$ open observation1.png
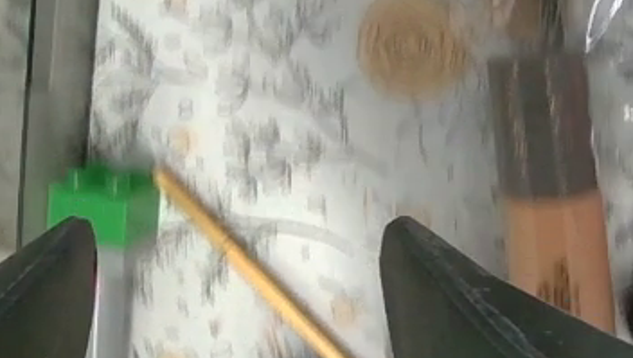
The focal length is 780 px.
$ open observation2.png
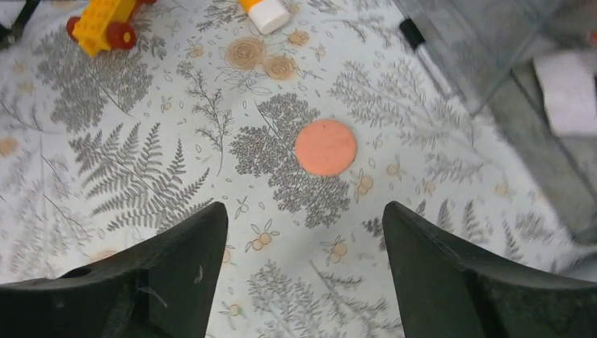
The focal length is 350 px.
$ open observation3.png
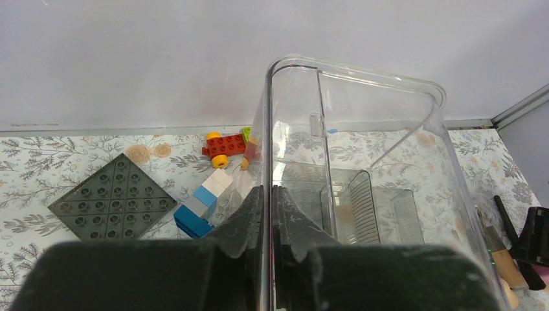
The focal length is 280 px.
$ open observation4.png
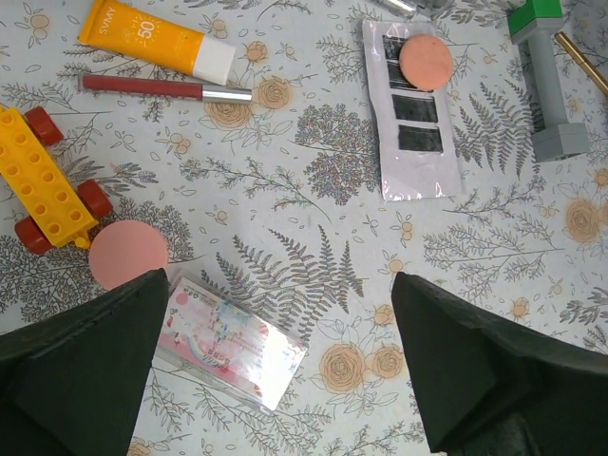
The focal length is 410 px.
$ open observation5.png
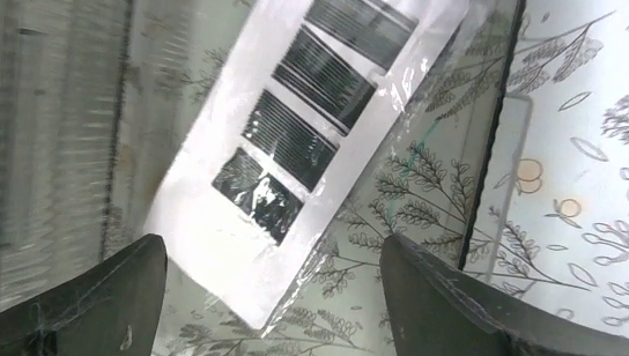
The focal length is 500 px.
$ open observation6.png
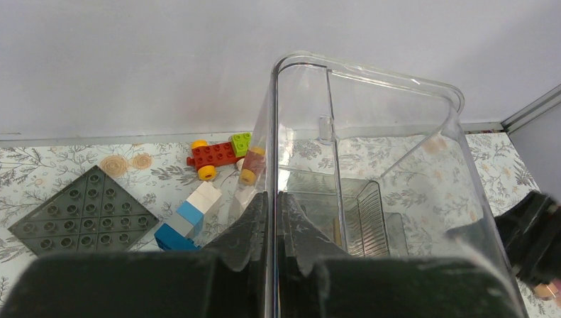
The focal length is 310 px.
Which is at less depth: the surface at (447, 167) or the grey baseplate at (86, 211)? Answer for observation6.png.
The surface at (447, 167) is closest.
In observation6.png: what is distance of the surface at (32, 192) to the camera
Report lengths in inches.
Estimated at 16.4 inches.
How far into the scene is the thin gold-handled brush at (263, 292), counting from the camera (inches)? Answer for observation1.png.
Depth: 11.8 inches.
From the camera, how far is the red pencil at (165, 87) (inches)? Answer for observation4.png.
The camera is 12.4 inches from the red pencil at (165, 87).
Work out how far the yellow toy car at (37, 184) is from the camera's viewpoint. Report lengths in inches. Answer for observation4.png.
Estimated at 10.5 inches.
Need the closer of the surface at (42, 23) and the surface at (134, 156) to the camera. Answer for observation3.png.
It looks like the surface at (42, 23) is nearer.
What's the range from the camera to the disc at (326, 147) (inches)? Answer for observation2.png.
Its depth is about 11.8 inches.
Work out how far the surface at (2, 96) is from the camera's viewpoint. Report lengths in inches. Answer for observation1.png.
12.2 inches.
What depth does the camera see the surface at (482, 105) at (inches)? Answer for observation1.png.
10.8 inches, roughly.
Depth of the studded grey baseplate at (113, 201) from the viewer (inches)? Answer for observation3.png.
Roughly 16.7 inches from the viewpoint.
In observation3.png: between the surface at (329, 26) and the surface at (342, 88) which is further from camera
That would be the surface at (329, 26).
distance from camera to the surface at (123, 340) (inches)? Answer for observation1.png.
Around 12.6 inches.
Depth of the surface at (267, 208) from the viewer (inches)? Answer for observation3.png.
Close to 4.9 inches.
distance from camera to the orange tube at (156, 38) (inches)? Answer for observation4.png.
12.2 inches from the camera.
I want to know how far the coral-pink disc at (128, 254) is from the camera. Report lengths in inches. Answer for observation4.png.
It's roughly 11.4 inches from the lens.
